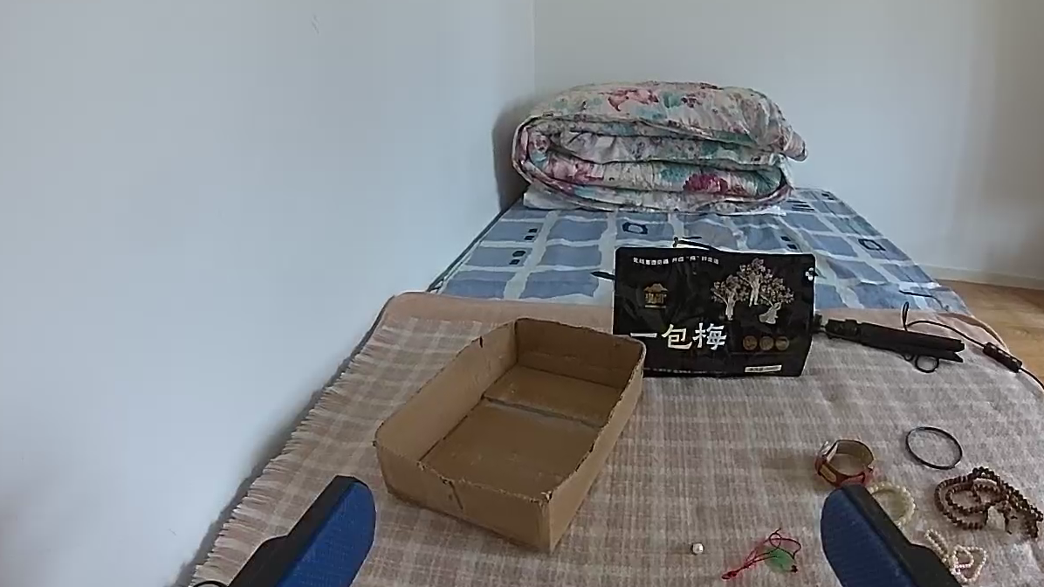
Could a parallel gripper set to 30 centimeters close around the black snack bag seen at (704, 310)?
yes
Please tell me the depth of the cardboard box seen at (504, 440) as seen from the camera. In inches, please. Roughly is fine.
Depth: 20 inches.
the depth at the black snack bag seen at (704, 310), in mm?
609 millimeters.
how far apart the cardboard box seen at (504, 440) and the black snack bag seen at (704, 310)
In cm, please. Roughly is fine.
Just about 27 centimeters.
